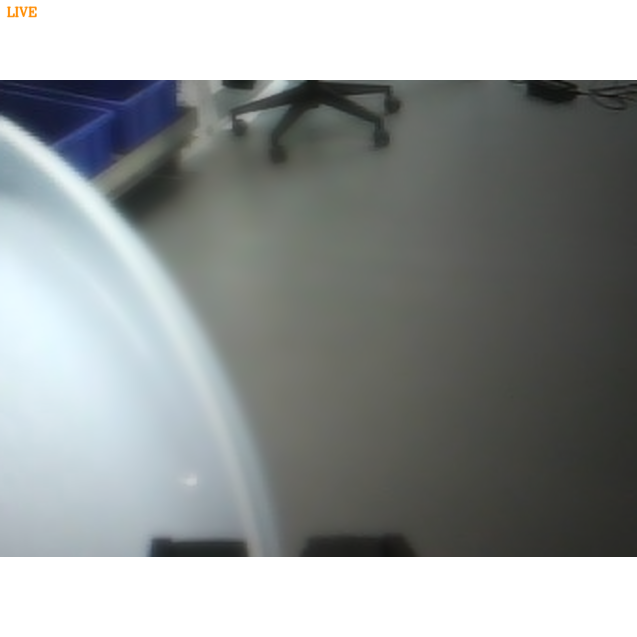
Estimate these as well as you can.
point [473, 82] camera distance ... 373 cm
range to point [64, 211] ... 14 cm
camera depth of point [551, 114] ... 330 cm
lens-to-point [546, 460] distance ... 167 cm
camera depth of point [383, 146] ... 321 cm
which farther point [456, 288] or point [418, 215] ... Point [418, 215]
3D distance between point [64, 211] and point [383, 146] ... 313 cm
